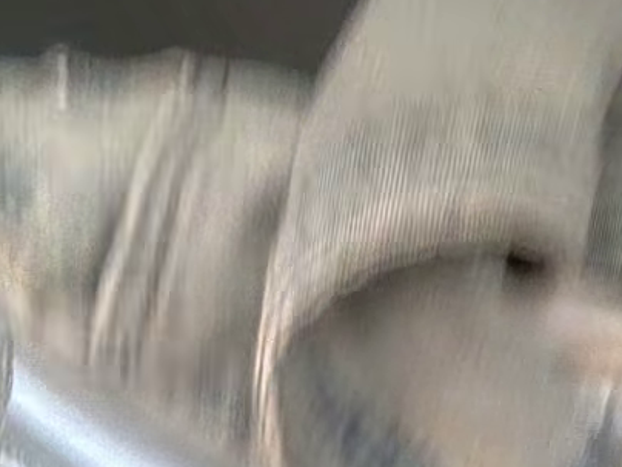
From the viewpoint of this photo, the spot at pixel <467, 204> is 16 centimeters away.
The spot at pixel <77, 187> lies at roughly 20 centimeters from the camera.
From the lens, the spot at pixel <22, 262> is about 21 centimeters away.
